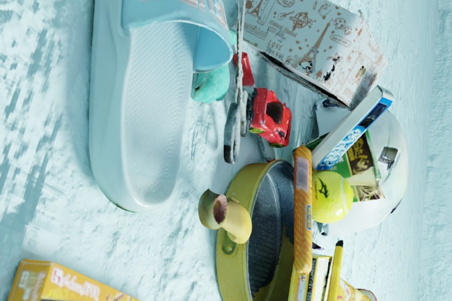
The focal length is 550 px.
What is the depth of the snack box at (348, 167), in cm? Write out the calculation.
Edge pixels: (365, 132), (382, 198)
Actual size ≈ 9.3 cm
Size in pixels = √((382 - 365)² + (198 - 132)²) = 68 px
Distance from the camera = focal length · actual size / size in pixels = 550 · 9.3 / 68 = 75.2 cm
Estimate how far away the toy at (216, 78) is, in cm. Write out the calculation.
Edge pixels: (229, 29), (215, 100)
Actual size ≈ 6.9 cm
Size in pixels = √((229 - 215)² + (100 - 29)²) = 72 px
Distance from the camera = focal length · actual size / size in pixels = 550 · 6.9 / 72 = 52.7 cm
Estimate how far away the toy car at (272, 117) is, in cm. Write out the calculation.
Edge pixels: (271, 90), (271, 146)
Actual size ≈ 6.4 cm
Size in pixels = 146 - 90 = 56 px
Distance from the camera = focal length · actual size / size in pixels = 550 · 6.4 / 56 = 62.9 cm
